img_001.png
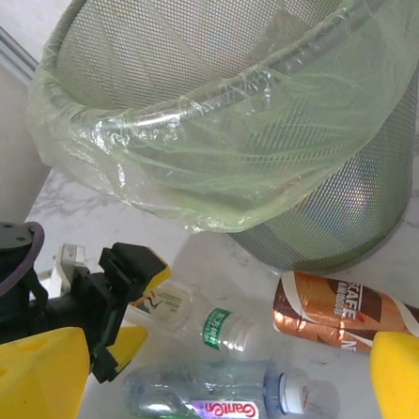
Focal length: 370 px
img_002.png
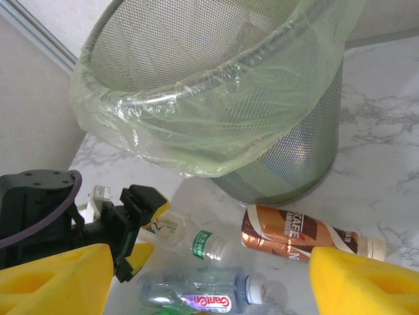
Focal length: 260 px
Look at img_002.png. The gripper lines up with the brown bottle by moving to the right.
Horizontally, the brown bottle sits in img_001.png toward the right.
